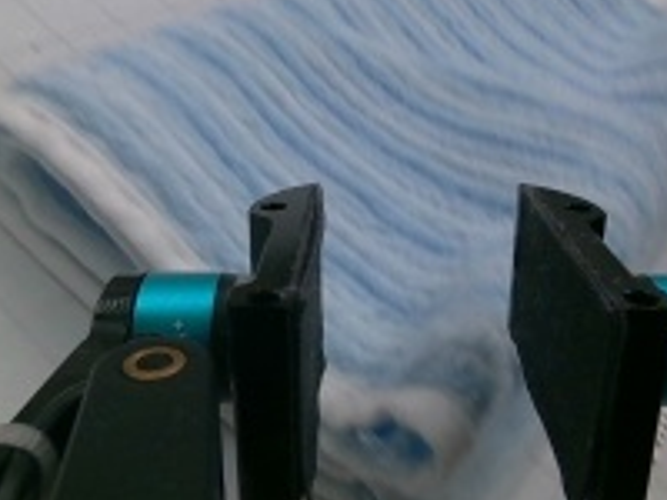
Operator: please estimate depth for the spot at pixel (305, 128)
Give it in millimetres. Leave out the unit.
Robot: 175
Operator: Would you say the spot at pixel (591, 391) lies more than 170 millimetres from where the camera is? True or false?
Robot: false
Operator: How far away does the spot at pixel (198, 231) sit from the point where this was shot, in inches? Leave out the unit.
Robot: 5.5
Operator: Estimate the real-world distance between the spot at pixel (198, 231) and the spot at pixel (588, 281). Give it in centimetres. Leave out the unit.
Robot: 8.1
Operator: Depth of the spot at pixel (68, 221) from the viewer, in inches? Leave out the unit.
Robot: 5.6
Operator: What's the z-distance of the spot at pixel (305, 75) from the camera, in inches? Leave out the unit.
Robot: 7.3
